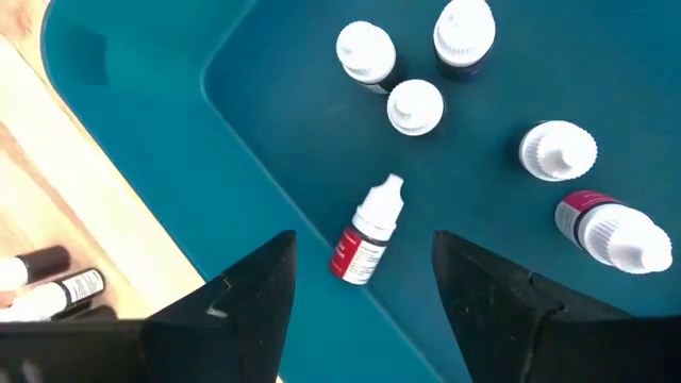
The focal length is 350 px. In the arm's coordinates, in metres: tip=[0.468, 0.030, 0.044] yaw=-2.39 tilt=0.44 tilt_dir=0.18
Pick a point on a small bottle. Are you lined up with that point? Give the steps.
Small bottle: pixel (363, 243)
Going straight down, the gripper lands at: (393, 228)
Offset right in the image ≈ -0.011 m
Offset up in the image ≈ -0.006 m
Image right, in the arm's axes = (cos(yaw), sin(yaw)) = (cos(-2.39), sin(-2.39)) = (-0.731, -0.683)
Image up, in the arm's axes = (-sin(yaw), cos(yaw)) = (0.683, -0.731)
Move = offset right · image right + offset up · image up = -0.011 · (-0.731, -0.683) + (-0.006) · (0.683, -0.731) = (0.004, 0.012) m
Goal = tip + move = (0.468, 0.030) + (0.004, 0.012) = (0.472, 0.042) m
Length of the move = √(0.004² + 0.012²) = 0.013 m
Lined up (within 0.02 m)? 0.013 < 0.02, so yes
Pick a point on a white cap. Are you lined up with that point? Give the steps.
White cap: pixel (559, 149)
Going straight down, the gripper lands at: (393, 228)
Offset right in the image ≈ 0.051 m
Offset up in the image ≈ 0.031 m
Image right, in the arm's axes = (cos(yaw), sin(yaw)) = (cos(-2.39), sin(-2.39)) = (-0.731, -0.683)
Image up, in the arm's axes = (-sin(yaw), cos(yaw)) = (0.683, -0.731)
Move = offset right · image right + offset up · image up = 0.051 · (-0.731, -0.683) + 0.031 · (0.683, -0.731) = (-0.016, -0.057) m
Goal = tip + move = (0.468, 0.030) + (-0.016, -0.057) = (0.452, -0.027) m
Length of the move = √((-0.016)² + (-0.057)²) = 0.059 m
Lined up (within 0.02 m)? 0.059 ≥ 0.02, so no
